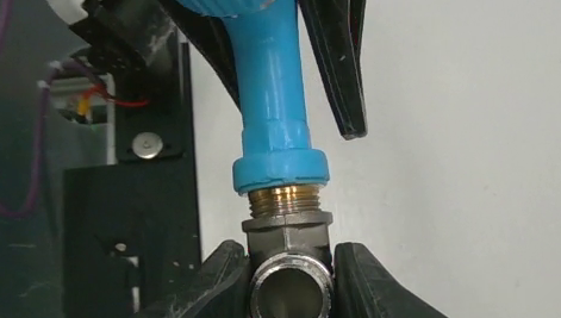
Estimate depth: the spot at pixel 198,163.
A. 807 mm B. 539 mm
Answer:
B
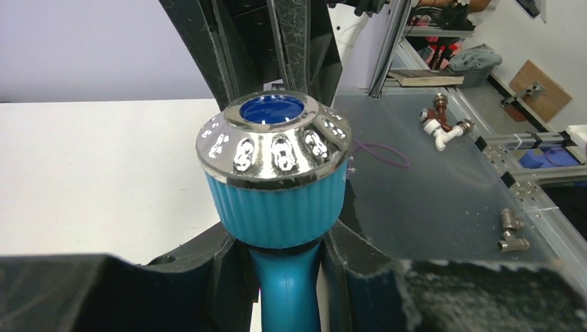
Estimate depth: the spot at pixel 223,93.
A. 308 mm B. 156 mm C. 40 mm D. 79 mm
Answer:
B
